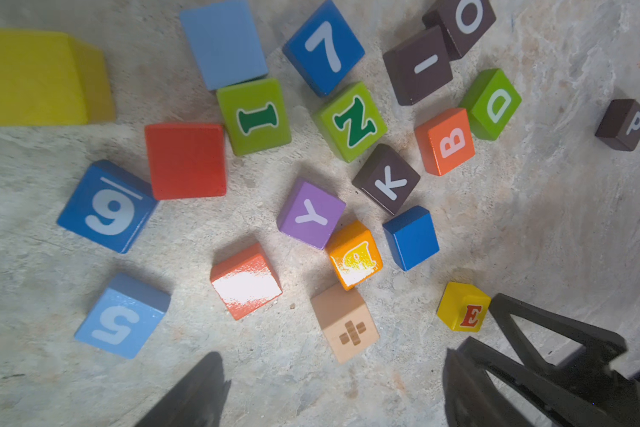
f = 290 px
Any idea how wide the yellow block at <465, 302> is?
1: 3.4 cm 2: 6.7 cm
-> 1
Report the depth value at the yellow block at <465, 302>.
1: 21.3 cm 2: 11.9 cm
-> 1
